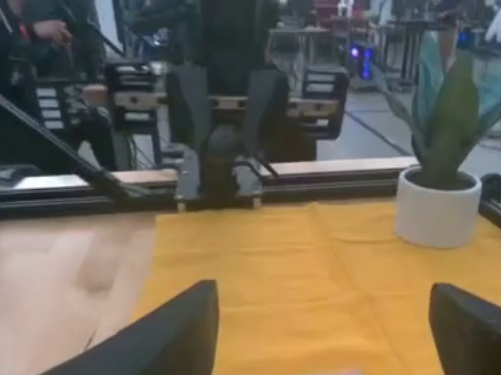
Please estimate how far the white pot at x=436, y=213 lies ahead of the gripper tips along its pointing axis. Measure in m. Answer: 0.387
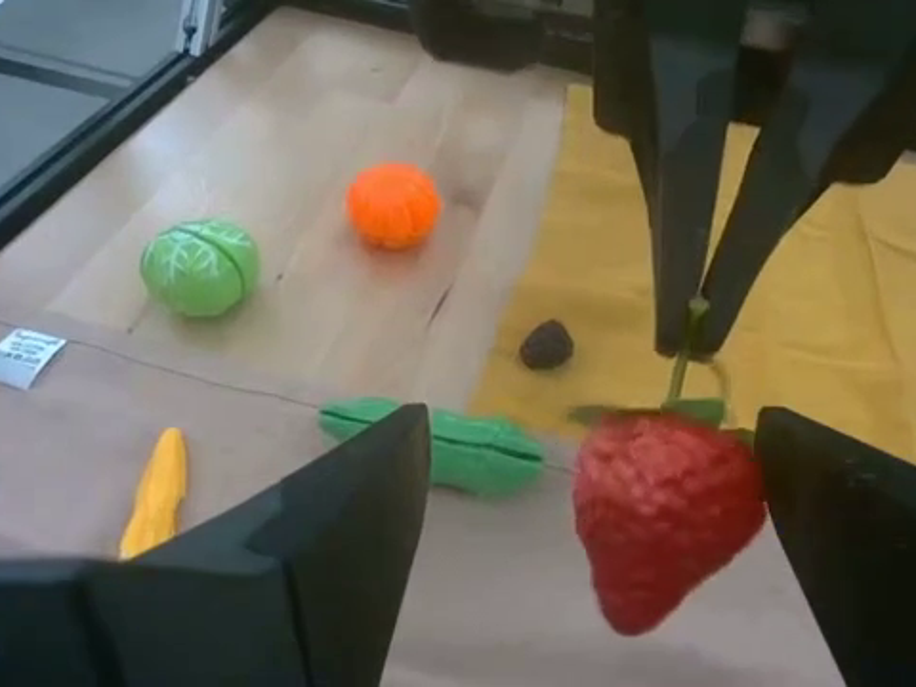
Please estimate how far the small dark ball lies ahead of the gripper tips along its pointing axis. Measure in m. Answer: 0.197
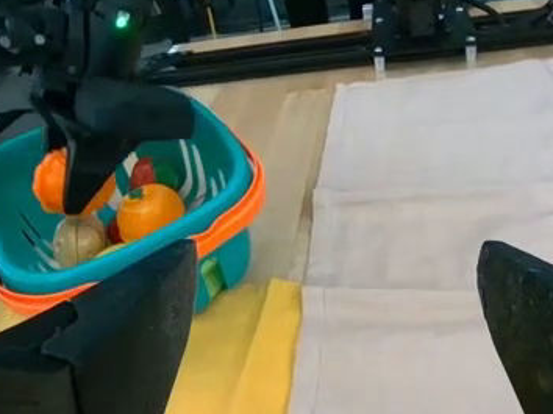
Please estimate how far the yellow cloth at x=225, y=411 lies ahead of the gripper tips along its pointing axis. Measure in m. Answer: 0.122
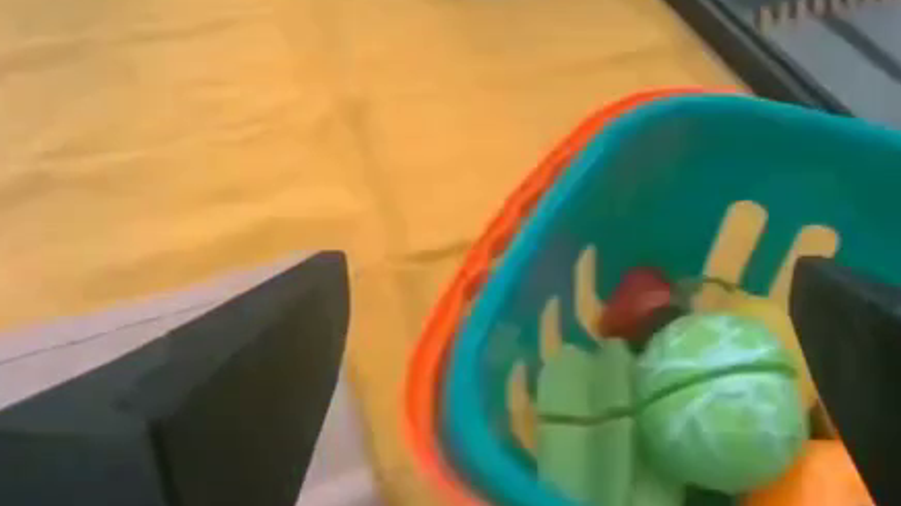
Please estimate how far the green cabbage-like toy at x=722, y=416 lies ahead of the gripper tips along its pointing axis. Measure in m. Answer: 0.058
